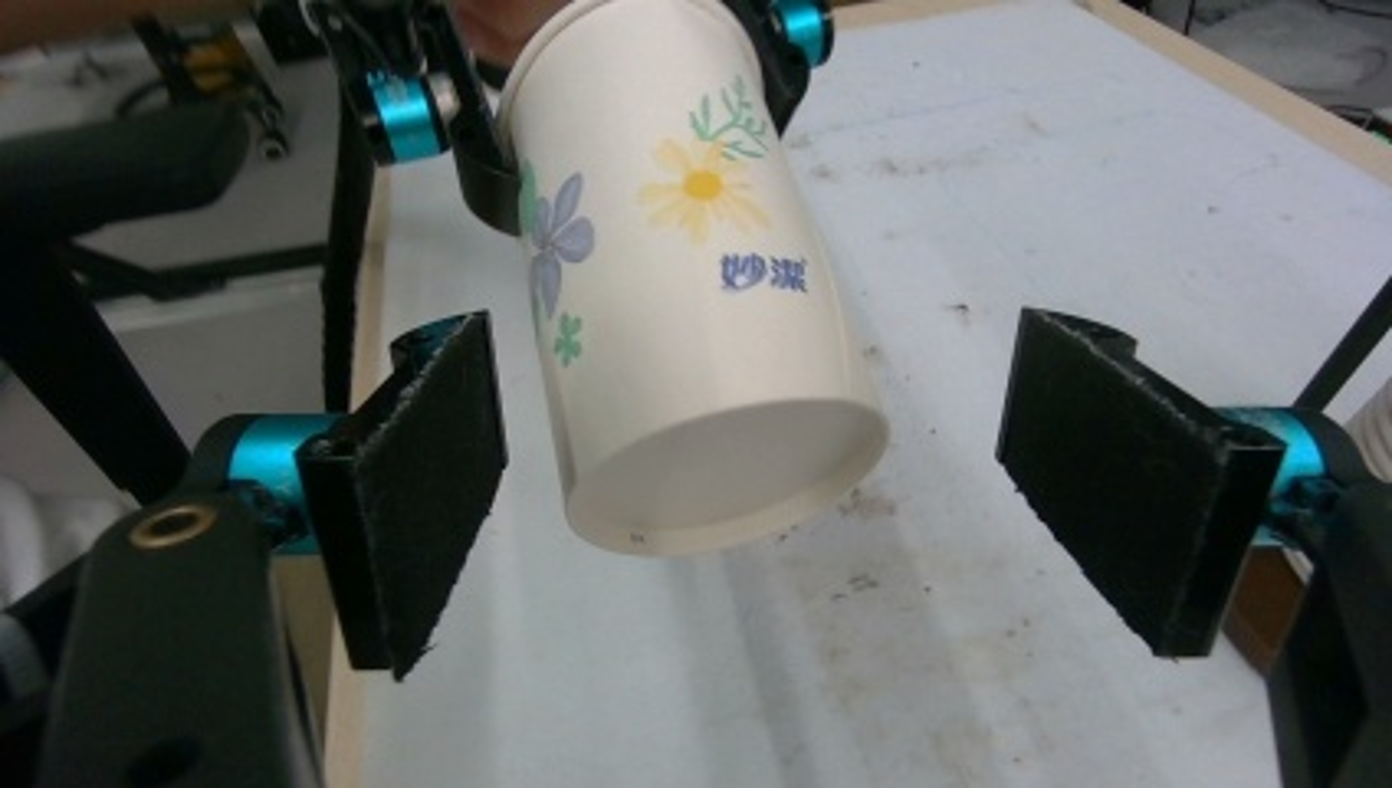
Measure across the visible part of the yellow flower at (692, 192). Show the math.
True span ≈ 1.7 cm
Endpoints: (641, 192), (746, 192)
Apparent span = 746 - 641 = 105 px
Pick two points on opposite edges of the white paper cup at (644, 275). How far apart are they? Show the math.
True span ≈ 4.7 cm
Endpoints: (537, 295), (822, 243)
Apparent span = √((822 - 537)² + (295 - 243)²) = 290 px
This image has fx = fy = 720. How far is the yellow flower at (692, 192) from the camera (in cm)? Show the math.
Distance = focal length × true span / apparent span = 720 × 1.7 / 105 = 11.7 cm
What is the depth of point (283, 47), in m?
2.152
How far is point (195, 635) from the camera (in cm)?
5.1
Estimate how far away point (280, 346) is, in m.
1.257
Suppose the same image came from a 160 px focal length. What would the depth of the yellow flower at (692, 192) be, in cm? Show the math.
Distance = focal length × true span / apparent span = 160 × 1.7 / 105 = 2.6 cm
